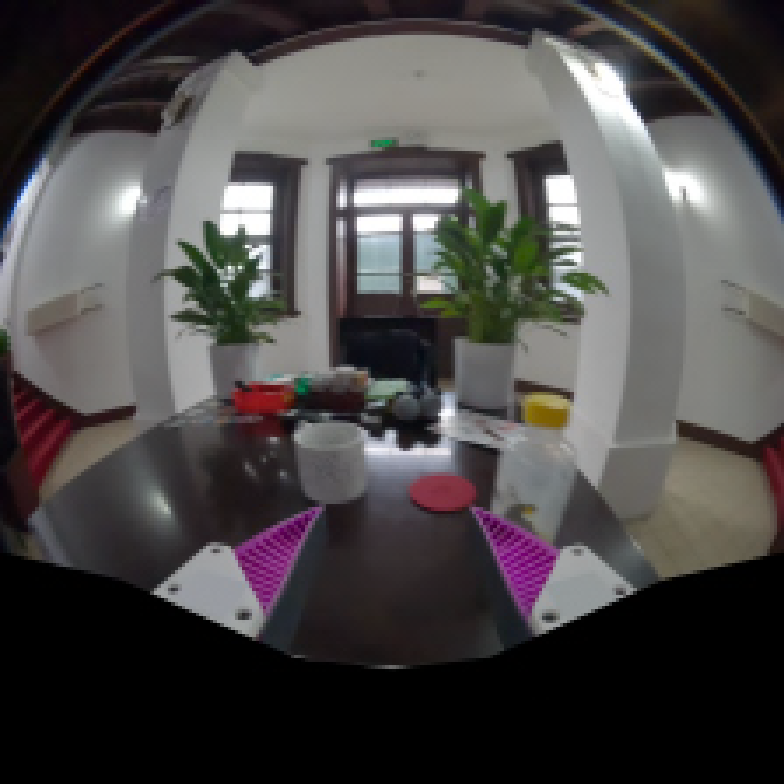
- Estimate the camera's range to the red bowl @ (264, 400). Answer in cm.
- About 66 cm
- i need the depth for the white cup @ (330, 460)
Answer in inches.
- About 14 in
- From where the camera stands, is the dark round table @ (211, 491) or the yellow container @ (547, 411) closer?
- The yellow container
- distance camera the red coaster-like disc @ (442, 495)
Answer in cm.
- About 38 cm
